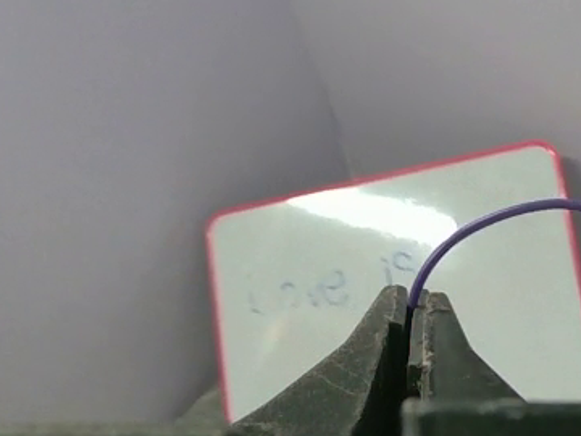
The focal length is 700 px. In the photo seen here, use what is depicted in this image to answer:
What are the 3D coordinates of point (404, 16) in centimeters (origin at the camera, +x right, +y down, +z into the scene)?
(13.0, -22.9, 79.1)

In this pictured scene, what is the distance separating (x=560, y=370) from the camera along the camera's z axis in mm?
667

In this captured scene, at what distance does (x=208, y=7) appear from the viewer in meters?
0.84

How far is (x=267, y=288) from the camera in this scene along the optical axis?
82.3cm

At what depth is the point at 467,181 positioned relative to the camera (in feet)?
2.42

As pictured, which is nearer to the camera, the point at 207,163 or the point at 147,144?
the point at 147,144

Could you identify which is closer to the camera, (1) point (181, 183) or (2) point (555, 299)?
(2) point (555, 299)

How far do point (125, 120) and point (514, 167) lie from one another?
42.0 cm

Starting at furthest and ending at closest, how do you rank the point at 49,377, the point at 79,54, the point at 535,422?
the point at 49,377, the point at 79,54, the point at 535,422

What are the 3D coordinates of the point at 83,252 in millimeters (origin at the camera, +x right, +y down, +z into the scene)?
(-214, 37, 809)

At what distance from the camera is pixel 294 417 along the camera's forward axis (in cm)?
8.4

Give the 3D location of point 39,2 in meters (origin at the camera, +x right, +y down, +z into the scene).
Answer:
(-0.229, -0.202, 0.721)

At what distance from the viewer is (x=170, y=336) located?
907 millimetres

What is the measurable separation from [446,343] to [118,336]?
79.3cm

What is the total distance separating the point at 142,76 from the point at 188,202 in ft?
0.52

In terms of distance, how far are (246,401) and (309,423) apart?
751mm

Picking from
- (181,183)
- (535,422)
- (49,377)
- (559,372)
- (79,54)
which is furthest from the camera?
(181,183)

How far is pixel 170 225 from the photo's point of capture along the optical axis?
87.5 centimetres

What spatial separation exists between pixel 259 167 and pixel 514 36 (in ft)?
1.26

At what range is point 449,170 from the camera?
74.9cm

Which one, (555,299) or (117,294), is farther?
(117,294)

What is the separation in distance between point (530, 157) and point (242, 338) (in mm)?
381

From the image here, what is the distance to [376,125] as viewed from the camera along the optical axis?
94.8cm
